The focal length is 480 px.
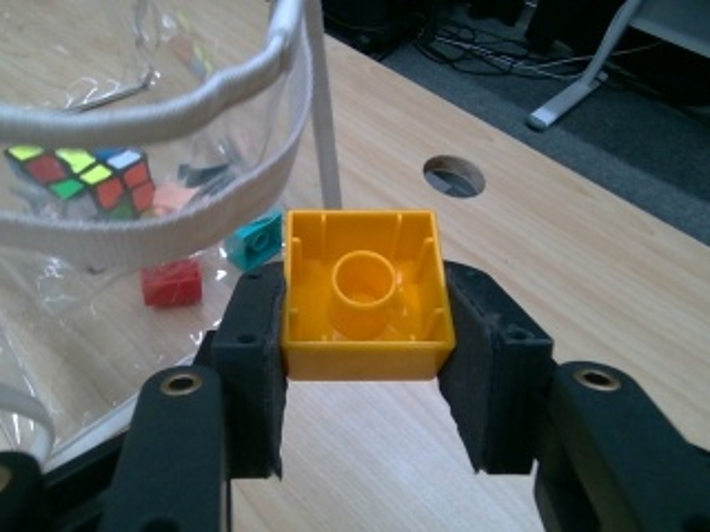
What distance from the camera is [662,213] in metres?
1.480

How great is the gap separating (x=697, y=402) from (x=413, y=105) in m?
0.307

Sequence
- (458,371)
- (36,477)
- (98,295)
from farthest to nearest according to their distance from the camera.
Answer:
1. (98,295)
2. (458,371)
3. (36,477)

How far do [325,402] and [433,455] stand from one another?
0.200ft

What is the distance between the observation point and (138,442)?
2.13 inches

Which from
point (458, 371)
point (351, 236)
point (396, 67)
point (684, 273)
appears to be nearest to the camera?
point (458, 371)

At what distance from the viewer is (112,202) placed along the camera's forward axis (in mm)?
260

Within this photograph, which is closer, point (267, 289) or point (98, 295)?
point (267, 289)

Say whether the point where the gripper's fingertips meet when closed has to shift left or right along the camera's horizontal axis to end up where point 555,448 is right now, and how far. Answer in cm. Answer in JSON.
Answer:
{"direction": "right", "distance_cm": 2.7}

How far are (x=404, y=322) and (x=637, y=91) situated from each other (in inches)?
87.23

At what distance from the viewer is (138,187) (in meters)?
0.269

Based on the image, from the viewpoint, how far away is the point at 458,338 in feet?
0.279

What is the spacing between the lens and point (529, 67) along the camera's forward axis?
188.8 cm

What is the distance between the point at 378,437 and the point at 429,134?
0.269 metres

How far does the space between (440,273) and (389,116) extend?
357 millimetres

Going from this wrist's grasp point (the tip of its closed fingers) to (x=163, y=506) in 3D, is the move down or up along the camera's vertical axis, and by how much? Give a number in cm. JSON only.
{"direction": "down", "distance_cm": 1.7}

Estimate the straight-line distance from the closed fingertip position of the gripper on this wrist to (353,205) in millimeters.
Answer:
244

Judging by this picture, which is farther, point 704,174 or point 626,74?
point 626,74

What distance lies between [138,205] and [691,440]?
13.40 inches

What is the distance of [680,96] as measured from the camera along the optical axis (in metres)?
1.906

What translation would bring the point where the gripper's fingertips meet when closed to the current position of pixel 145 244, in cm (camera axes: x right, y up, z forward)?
(-5.2, 1.2, 0.1)

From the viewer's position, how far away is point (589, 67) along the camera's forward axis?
1.790 meters

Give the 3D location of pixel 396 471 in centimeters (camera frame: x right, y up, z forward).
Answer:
(2.0, -10.1, 23.9)

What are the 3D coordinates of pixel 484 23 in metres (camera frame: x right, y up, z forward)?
(0.545, 1.029, 2.081)

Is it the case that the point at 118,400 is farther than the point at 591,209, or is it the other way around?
the point at 591,209

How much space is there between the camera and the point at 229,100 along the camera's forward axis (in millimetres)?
99

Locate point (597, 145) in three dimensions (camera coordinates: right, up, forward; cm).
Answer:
(79.9, 40.0, 165.0)
